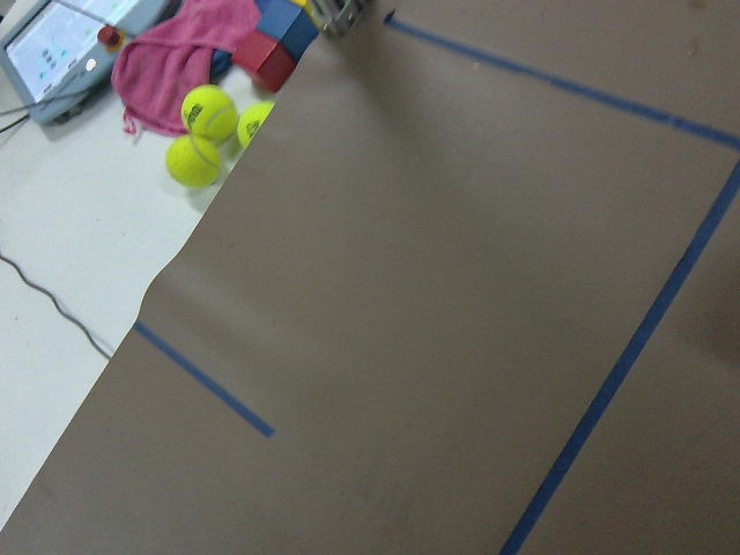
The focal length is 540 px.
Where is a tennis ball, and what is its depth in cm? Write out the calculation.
Position in the image: (209, 112)
Edge pixels: (188, 93), (230, 135)
Apparent size = √((230 − 188)² + (135 − 93)²) = 59 px
Physical size ≈ 6.8 cm
Depth = focal length × physical size / apparent size = 540 × 6.8 / 59 = 62.2 cm
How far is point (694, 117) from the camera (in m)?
0.420
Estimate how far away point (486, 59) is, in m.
0.488
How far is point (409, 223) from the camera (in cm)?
47.3
